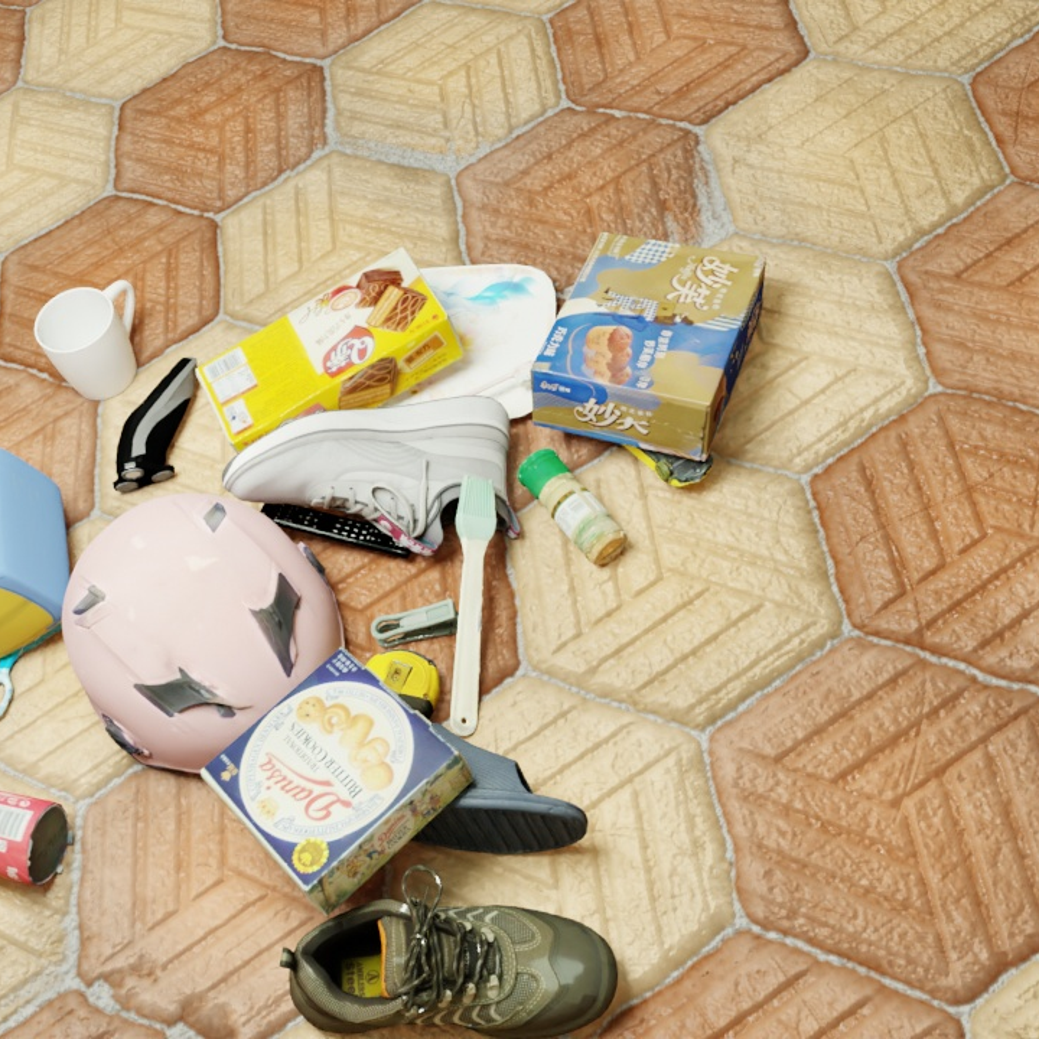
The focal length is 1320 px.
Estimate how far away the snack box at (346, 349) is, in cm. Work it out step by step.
Edge pixels: (223, 427), (440, 302)
Physical size parallel to the image plane: about 23.5 cm
Apparent size = sqrt((440 - 223)^2 + (427 - 302)^2) = 250 px
Depth = focal length * physical size / apparent size = 1320 * 23.5 / 250 = 124.1 cm
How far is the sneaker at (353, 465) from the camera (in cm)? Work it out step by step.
Edge pixels: (222, 486), (507, 456)
Physical size parallel to the image plane: about 24.8 cm
Apparent size = sqrt((507 - 222)^2 + (486 - 456)^2) = 287 px
Depth = focal length * physical size / apparent size = 1320 * 24.8 / 287 = 114.1 cm
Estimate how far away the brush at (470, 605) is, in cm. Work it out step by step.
Edge pixels: (478, 476), (467, 735)
Physical size parallel to the image plane: about 21.4 cm
Apparent size = sqrt((478 - 467)^2 + (735 - 476)^2) = 259 px
Depth = focal length * physical size / apparent size = 1320 * 21.4 / 259 = 109.1 cm
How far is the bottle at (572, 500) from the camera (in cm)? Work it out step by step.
Edge pixels: (529, 455), (617, 558)
Physical size parallel to the image plane: about 11.6 cm
Apparent size = sqrt((617 - 529)^2 + (558 - 455)^2) = 135 px
Depth = focal length * physical size / apparent size = 1320 * 11.6 / 135 = 113.4 cm
